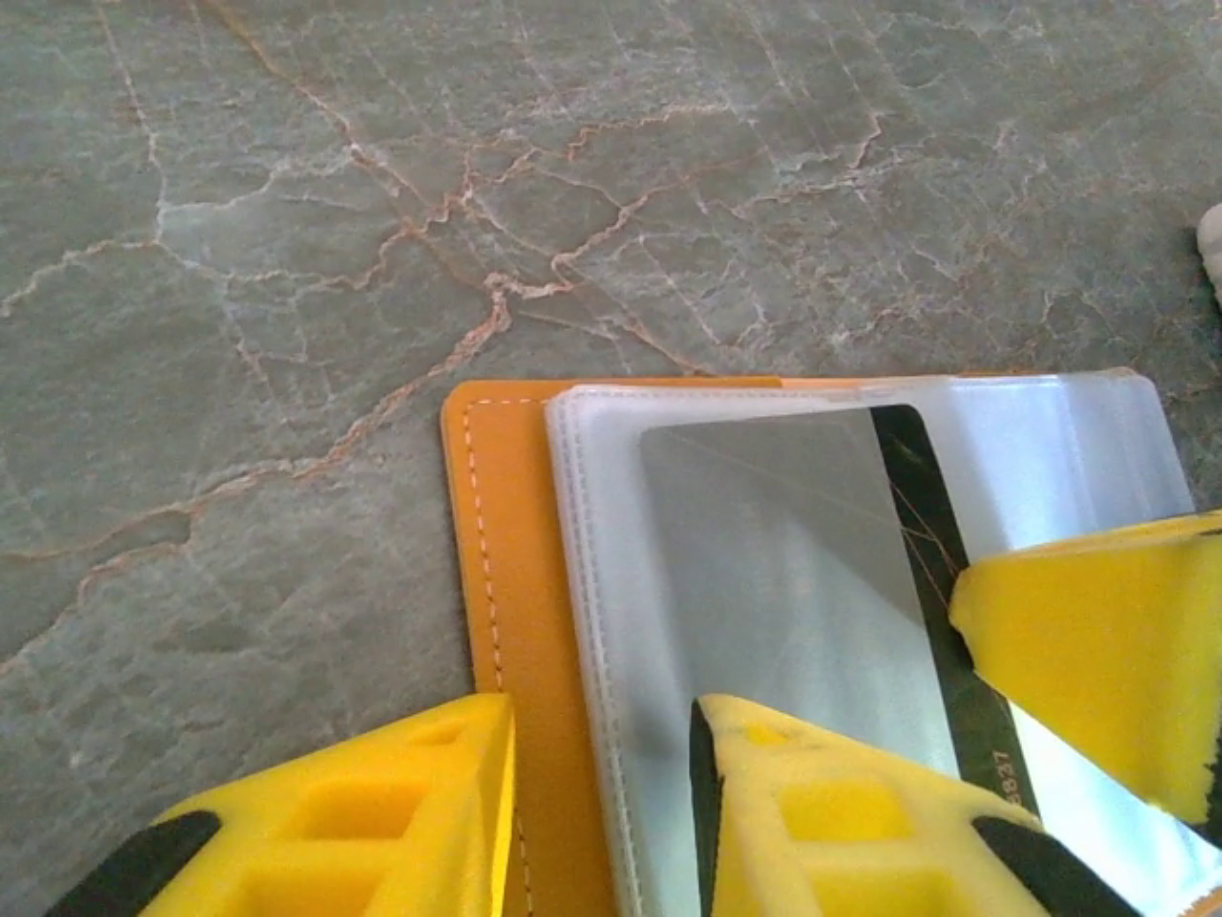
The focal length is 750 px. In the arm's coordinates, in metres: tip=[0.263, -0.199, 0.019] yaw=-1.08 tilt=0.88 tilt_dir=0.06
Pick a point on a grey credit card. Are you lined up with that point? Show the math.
Grey credit card: pixel (764, 574)
Going straight down, the gripper lands at: (599, 737)
Offset right in the image ≈ 0.026 m
Offset up in the image ≈ 0.023 m
Image right, in the arm's axes = (cos(yaw), sin(yaw)) = (cos(-1.08), sin(-1.08)) = (0.471, -0.882)
Image up, in the arm's axes = (-sin(yaw), cos(yaw)) = (0.882, 0.471)
Move = offset right × image right + offset up × image up = 0.026 × (0.471, -0.882) + 0.023 × (0.882, 0.471) = (0.033, -0.012) m
New position = tip + move = (0.263, -0.199) + (0.033, -0.012) = (0.296, -0.211) m
Length of the move = √(0.033² + (-0.012)²) = 0.035 m
Lined up (within 0.02 m)? 0.035 ≥ 0.02, so no
